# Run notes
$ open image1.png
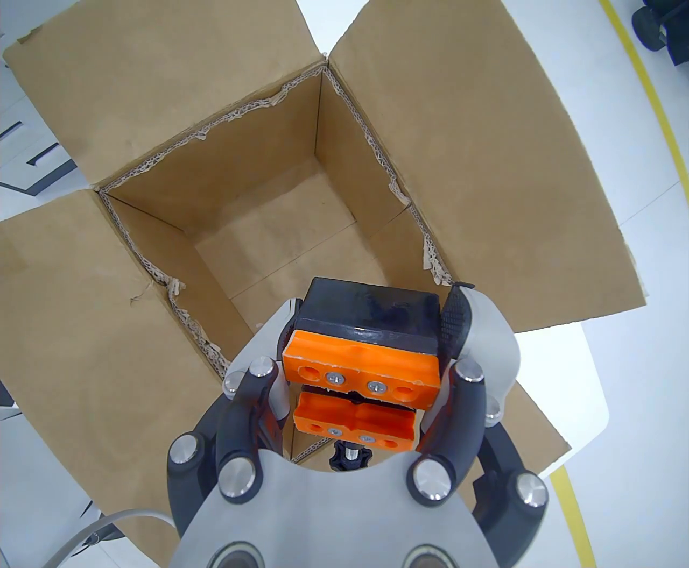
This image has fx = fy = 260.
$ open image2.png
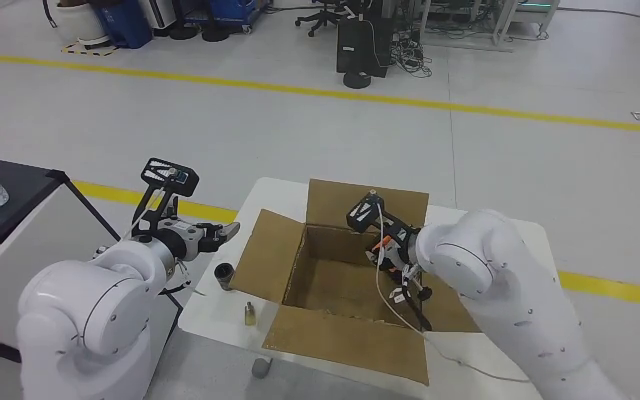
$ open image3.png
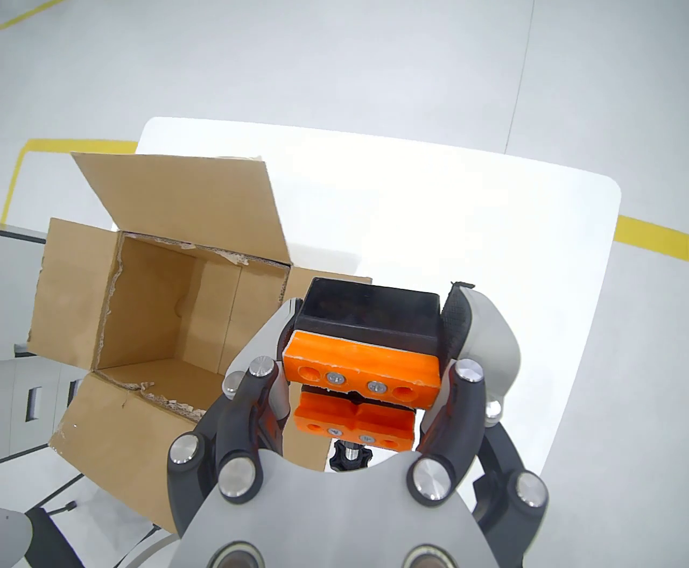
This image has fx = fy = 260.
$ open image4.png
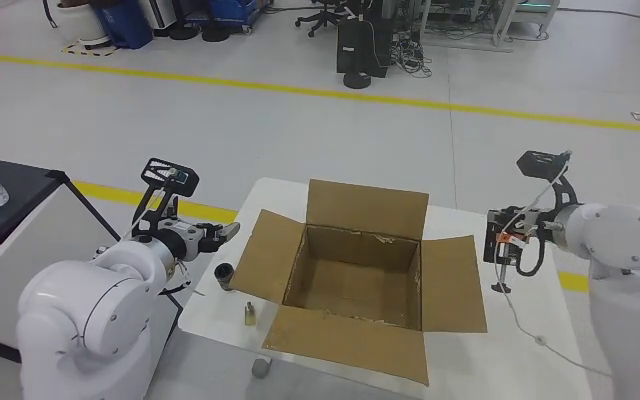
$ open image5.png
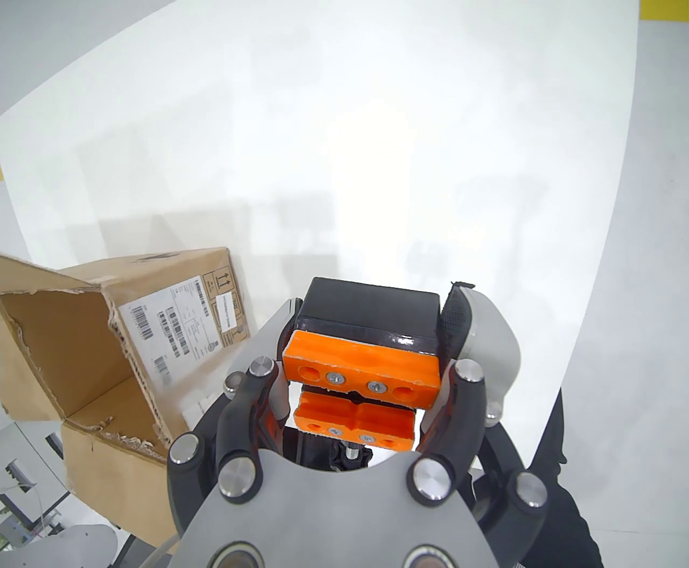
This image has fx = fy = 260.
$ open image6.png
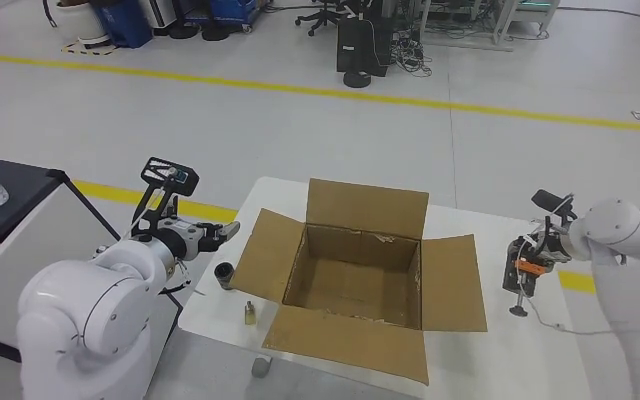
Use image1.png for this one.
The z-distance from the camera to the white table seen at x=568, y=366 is 460 millimetres.
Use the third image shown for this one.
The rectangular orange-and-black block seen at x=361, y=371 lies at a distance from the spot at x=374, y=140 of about 489 millimetres.
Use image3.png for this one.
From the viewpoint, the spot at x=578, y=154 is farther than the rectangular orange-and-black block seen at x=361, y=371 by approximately 829 millimetres.
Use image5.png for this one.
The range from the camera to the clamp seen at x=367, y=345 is 101 millimetres.
